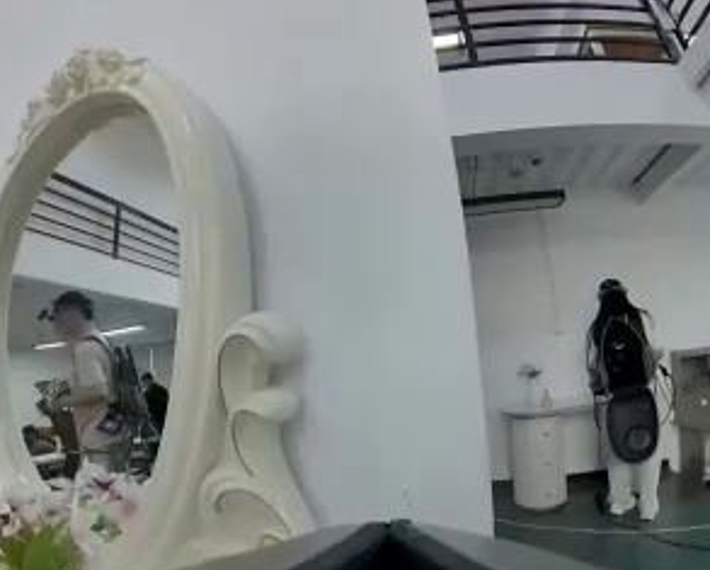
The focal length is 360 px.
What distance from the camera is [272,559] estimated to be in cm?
7.3

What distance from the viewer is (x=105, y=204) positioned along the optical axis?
1.512ft

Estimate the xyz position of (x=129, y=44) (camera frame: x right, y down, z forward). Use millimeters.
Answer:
(-327, -356, 461)

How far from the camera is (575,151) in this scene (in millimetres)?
2455

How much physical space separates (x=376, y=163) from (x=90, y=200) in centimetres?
41.3

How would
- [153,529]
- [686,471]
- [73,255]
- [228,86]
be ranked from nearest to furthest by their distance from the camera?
[153,529] → [228,86] → [73,255] → [686,471]

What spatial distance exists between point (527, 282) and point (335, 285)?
9.754ft

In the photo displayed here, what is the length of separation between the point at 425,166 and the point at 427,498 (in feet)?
0.981

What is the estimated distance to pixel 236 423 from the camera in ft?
0.917

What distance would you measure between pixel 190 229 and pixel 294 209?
98 mm

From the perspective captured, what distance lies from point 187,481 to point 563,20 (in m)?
3.212

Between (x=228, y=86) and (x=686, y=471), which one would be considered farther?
(x=686, y=471)

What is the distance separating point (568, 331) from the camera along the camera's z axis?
2.740 meters

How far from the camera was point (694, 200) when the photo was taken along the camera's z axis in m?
2.706

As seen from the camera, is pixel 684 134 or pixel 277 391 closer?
pixel 277 391

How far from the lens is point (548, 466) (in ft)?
7.380

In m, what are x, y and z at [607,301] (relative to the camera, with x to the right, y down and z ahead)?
(1.743, 0.070, 2.223)

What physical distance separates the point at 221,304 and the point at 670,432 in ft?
12.247

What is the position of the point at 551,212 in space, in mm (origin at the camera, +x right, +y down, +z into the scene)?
(1710, -685, 2999)

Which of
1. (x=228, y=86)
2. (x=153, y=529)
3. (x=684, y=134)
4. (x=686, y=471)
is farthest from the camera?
(x=686, y=471)

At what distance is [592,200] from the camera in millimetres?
2935

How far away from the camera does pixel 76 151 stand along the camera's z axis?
49.3 cm

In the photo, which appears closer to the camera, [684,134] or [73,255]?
[73,255]
